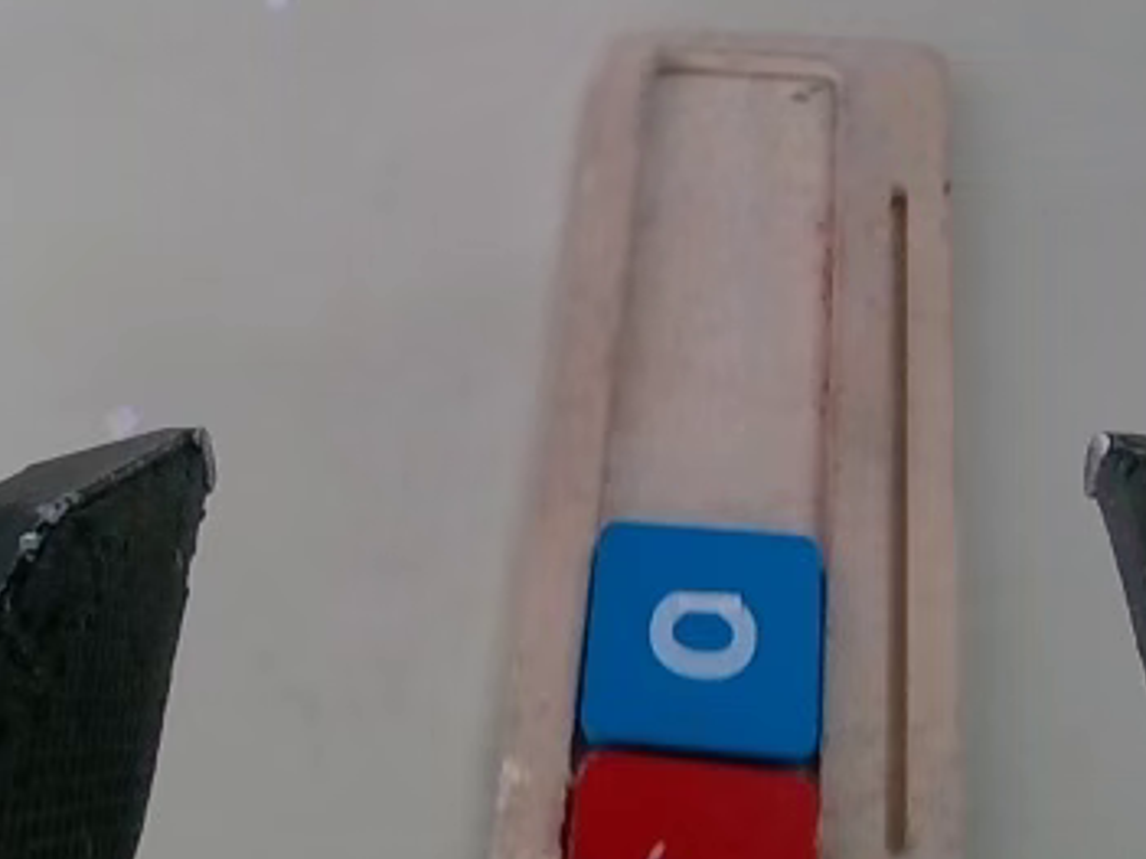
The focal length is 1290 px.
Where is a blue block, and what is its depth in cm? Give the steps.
Location: (706, 622)
Edges: (589, 632), (820, 651)
Size in pixels = √((820 - 589)² + (651 - 632)²) = 232 px
Actual size ≈ 3.1 cm
Depth = focal length · actual size / size in pixels = 1290 · 3.1 / 232 = 17.2 cm
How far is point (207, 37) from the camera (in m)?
0.24
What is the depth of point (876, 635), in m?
0.18
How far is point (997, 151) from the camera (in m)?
0.22
